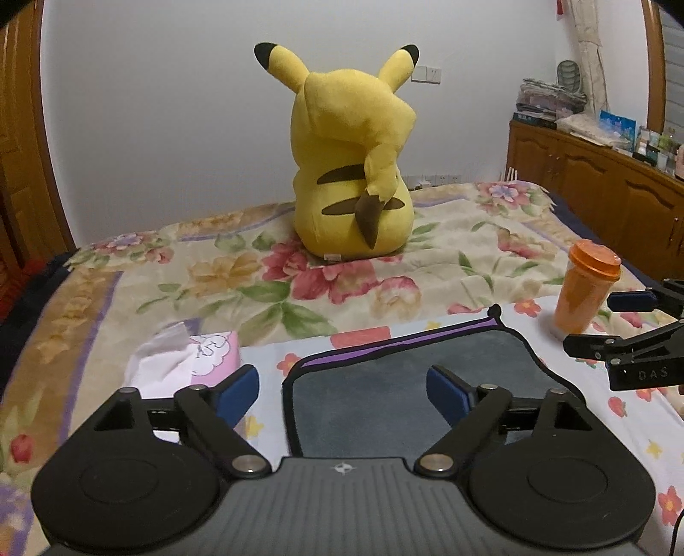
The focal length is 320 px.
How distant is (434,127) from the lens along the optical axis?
147.8 cm

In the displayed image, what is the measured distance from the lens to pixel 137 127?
109.2 cm

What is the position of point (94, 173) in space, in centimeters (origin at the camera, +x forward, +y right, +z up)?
(113.0, -127.0, 61.7)

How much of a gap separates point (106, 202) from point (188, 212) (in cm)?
48.2

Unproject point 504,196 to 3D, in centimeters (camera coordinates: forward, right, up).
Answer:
(87.6, 49.6, 31.0)

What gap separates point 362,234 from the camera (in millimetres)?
540

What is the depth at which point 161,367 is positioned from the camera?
10.06 inches

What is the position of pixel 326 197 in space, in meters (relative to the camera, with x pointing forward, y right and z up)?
(0.541, -0.035, 0.173)

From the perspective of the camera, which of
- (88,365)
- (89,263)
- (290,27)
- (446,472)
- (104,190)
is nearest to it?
(446,472)

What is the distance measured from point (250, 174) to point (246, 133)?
206 mm

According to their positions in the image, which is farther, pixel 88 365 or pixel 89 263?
pixel 89 263

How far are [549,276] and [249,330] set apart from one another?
56.3 centimetres

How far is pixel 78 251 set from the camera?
23.83 inches

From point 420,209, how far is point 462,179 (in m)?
1.12

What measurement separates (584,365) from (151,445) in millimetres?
464

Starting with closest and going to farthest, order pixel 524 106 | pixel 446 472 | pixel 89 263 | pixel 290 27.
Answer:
pixel 446 472
pixel 89 263
pixel 290 27
pixel 524 106

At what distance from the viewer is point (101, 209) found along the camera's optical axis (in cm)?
124.6

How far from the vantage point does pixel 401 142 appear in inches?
19.04

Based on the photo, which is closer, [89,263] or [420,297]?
[420,297]

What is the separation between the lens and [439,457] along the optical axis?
61 millimetres

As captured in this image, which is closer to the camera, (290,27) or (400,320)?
(400,320)

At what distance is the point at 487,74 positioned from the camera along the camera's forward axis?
1321 mm

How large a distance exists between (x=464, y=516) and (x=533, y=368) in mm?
347
